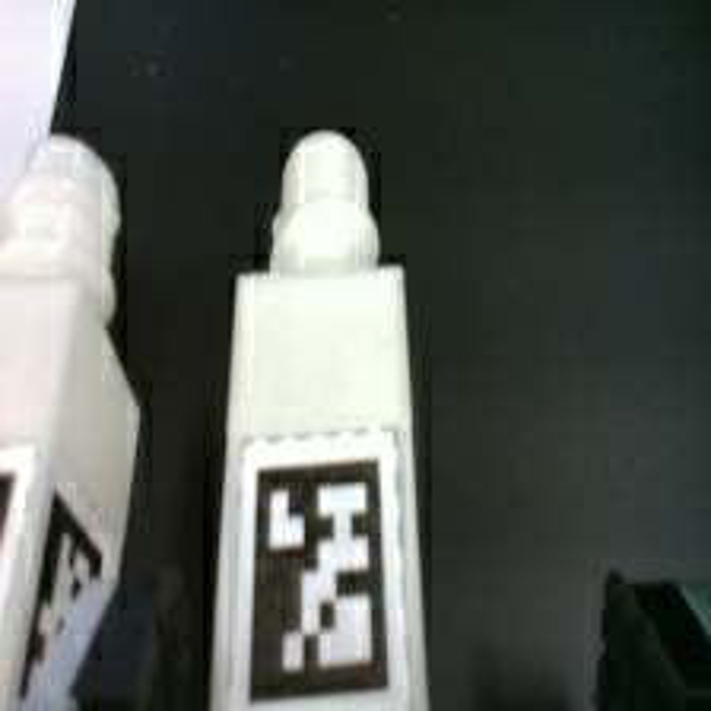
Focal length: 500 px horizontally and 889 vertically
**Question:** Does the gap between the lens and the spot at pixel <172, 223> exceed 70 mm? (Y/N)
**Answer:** Y

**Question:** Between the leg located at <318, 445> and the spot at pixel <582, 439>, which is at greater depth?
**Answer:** That would be the spot at pixel <582, 439>.

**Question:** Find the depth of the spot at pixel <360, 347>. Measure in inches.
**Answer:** 3.4 in or so.

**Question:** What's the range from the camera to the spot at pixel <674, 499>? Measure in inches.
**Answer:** It's 4.4 in away.

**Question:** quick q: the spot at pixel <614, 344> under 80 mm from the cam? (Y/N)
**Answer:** N

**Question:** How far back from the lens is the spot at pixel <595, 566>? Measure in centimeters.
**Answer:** Maybe 10.8 cm.

